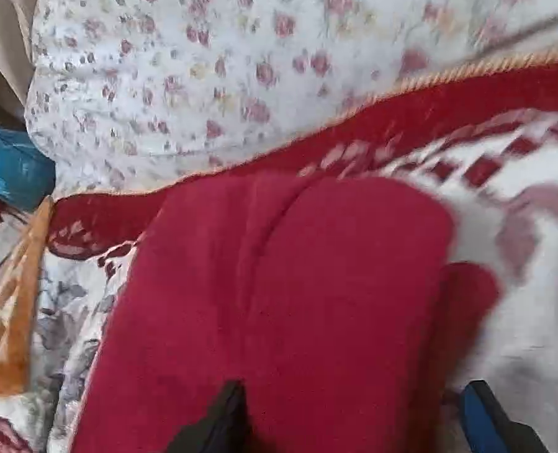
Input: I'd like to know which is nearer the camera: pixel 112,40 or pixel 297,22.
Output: pixel 297,22
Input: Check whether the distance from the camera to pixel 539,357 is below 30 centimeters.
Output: yes
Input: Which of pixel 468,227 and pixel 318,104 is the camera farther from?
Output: pixel 318,104
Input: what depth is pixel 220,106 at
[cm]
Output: 45.5 centimeters
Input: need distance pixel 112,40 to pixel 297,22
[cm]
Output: 36.0 centimeters
